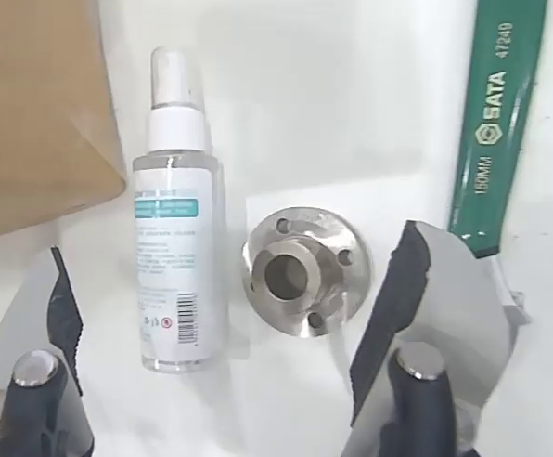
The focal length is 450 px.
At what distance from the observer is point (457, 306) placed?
3.64 inches

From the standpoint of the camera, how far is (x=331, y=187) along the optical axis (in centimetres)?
19.0

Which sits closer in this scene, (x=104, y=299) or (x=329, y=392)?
(x=329, y=392)

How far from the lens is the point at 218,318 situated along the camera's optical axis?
0.193 metres

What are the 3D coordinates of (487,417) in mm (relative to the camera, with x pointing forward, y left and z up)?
(168, -78, -71)

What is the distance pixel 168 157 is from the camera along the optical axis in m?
0.184

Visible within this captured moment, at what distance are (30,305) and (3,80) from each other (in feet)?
0.404

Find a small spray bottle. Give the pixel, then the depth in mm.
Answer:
(173, 226), 181 mm

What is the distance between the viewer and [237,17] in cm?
20.5

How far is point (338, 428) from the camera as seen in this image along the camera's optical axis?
193 mm

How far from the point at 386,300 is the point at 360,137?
9.7cm

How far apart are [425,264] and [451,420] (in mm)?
35

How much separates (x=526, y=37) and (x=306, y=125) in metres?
0.083

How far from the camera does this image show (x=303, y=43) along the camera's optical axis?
192mm

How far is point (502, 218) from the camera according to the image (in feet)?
0.516

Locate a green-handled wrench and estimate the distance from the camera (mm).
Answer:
(501, 84), 154 mm

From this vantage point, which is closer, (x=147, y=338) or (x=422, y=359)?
(x=422, y=359)

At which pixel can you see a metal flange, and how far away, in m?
(306,283), 0.178 m

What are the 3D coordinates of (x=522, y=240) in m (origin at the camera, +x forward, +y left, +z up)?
(0.162, -0.085, -0.004)

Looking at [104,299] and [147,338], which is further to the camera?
[104,299]
